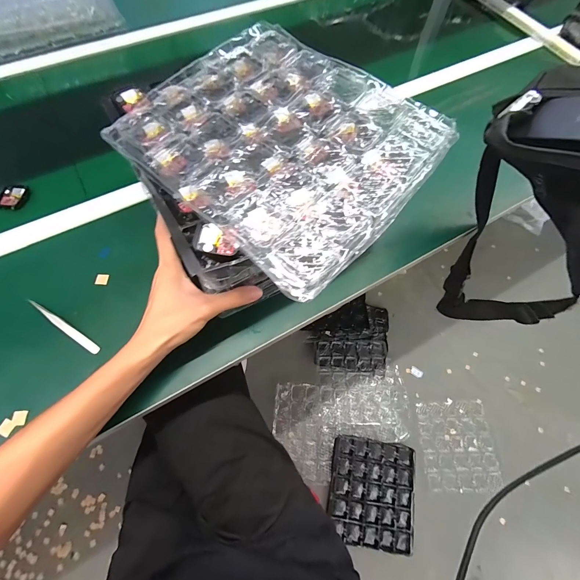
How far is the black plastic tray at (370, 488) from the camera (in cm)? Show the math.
Edge pixels: (371, 439), (371, 549)
Actual span ≈ 34.1 cm
Apparent span = 549 - 439 = 110 px
Focal length ≈ 300 px
Distance = focal length · actual span / apparent span = 300 · 34.1 / 110 = 93.0 cm
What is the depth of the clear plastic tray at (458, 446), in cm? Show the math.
Edge pixels: (458, 400), (458, 493)
Actual span ≈ 31.0 cm
Apparent span = 493 - 400 = 93 px
Distance = focal length · actual span / apparent span = 300 · 31.0 / 93 = 100.0 cm
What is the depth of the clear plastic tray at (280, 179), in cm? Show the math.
Edge pixels: (195, 250), (382, 81)
Actual span ≈ 27.8 cm
Apparent span = √((382 - 195)² + (250 - 81)²) = 252 px
Distance = focal length · actual span / apparent span = 300 · 27.8 / 252 = 33.1 cm
